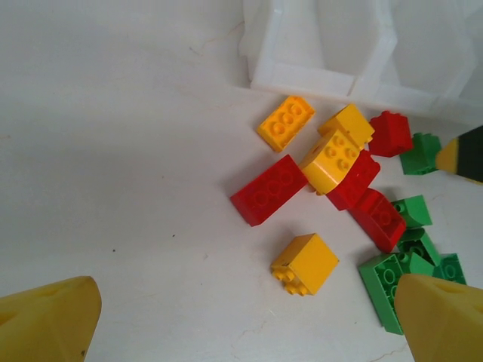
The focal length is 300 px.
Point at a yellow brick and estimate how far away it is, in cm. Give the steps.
Pixel: (349, 120)
Endpoints: (334, 115), (361, 149)
Size in the image = √((361 - 334)² + (149 - 115)²) = 43 px
Actual size ≈ 4.3 cm
Distance from the camera = focal length · actual size / size in the image = 300 · 4.3 / 43 = 30.0 cm
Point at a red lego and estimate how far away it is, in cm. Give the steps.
Pixel: (272, 188)
Endpoints: (241, 213), (299, 169)
Size in the image = √((299 - 241)² + (213 - 169)²) = 73 px
Actual size ≈ 6.4 cm
Distance from the camera = focal length · actual size / size in the image = 300 · 6.4 / 73 = 26.3 cm
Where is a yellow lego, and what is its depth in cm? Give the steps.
Pixel: (307, 262)
Endpoints: (284, 288), (324, 243)
Size in the image = √((324 - 284)² + (288 - 243)²) = 60 px
Actual size ≈ 5.1 cm
Distance from the camera = focal length · actual size / size in the image = 300 · 5.1 / 60 = 25.5 cm
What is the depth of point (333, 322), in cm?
26.2
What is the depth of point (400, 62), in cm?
38.8
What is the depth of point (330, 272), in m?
0.238
